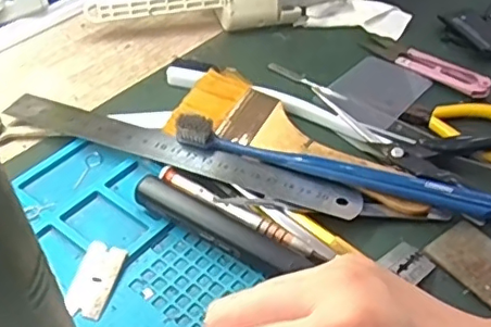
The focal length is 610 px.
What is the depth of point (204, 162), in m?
0.358
